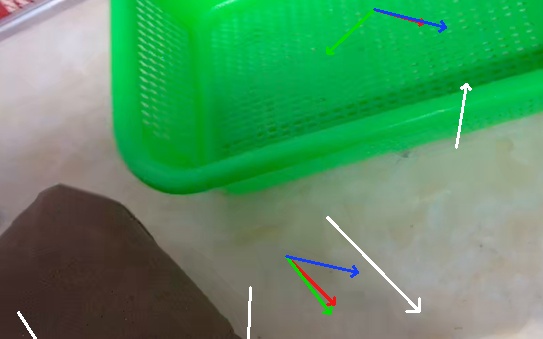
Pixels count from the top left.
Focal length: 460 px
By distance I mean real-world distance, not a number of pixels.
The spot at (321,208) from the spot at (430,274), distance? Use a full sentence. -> A string stretched from the spot at (321,208) to the spot at (430,274) would measure 102 mm.
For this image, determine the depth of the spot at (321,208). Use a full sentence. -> The spot at (321,208) is at a depth of 387 mm.
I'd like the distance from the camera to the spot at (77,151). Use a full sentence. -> From where the picture was taken, the spot at (77,151) is about 492 mm away.
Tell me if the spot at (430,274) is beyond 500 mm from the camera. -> No.
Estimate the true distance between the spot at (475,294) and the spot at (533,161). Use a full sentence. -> Going straight from the spot at (475,294) to the spot at (533,161) covers 109 mm.
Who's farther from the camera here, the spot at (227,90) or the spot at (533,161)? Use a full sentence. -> Comparing the spot at (533,161) and the spot at (227,90), the more distant object is the spot at (227,90).
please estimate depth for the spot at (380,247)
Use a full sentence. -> From the look of it, the spot at (380,247) is 358 mm from the camera.
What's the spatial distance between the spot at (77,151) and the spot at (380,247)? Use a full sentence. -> The actual distance between the spot at (77,151) and the spot at (380,247) is close to 329 mm.
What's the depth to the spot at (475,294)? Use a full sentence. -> The depth of the spot at (475,294) is 323 mm.
